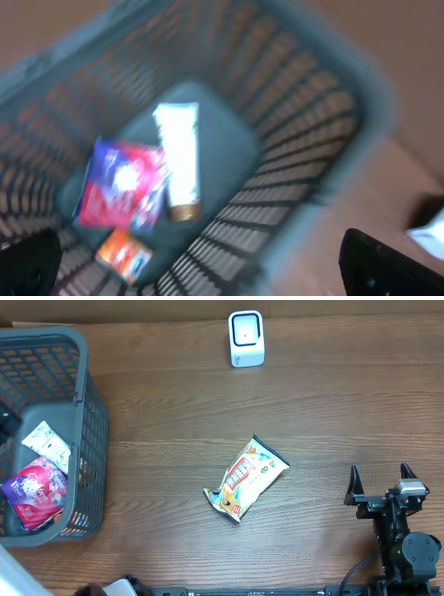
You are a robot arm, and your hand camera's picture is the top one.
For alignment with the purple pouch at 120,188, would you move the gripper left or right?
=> left
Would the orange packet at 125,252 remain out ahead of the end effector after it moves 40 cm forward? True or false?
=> False
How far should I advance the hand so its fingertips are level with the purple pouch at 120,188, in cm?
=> 27.0
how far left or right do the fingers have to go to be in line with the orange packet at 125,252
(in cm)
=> 11.0 left
